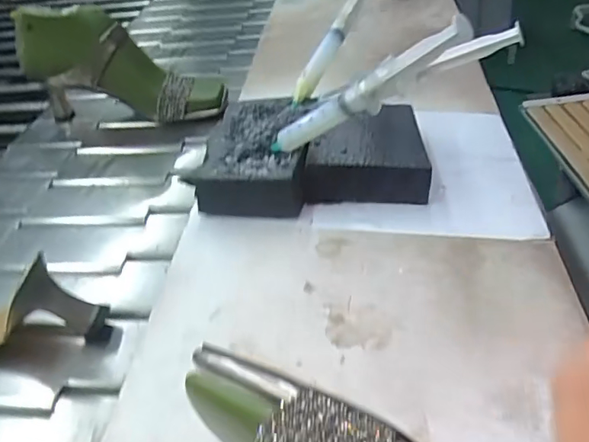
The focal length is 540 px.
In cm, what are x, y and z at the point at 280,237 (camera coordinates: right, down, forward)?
(-1.0, 1.1, 37.0)

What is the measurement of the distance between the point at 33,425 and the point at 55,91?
0.44 meters

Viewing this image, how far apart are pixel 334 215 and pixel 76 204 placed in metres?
0.29

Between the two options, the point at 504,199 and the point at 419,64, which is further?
the point at 504,199

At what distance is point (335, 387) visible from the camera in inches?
10.82

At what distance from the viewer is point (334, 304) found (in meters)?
0.32

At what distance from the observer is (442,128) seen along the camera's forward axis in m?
0.46

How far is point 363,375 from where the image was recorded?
0.28m

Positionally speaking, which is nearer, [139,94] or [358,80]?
[358,80]

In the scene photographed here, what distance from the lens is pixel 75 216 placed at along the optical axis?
0.51 meters

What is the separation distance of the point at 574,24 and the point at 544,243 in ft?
8.12

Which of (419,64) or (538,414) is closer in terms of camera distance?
(538,414)

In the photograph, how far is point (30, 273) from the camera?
0.36 metres

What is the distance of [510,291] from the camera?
1.033ft

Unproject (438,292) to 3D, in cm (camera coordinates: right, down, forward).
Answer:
(8.5, 4.2, 31.7)

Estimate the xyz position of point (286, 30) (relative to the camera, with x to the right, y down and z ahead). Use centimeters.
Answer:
(-1.1, -24.7, 69.6)

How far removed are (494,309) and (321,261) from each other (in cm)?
10.8

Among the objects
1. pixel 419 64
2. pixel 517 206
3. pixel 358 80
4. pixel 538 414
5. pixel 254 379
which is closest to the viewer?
pixel 254 379

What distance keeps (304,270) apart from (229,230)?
0.243 ft

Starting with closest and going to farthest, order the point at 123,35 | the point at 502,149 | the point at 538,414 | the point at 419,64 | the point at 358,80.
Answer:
1. the point at 538,414
2. the point at 419,64
3. the point at 358,80
4. the point at 502,149
5. the point at 123,35

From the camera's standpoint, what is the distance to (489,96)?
1.628ft

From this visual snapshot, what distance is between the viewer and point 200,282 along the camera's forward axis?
13.54 inches

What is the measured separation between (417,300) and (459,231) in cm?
7.1
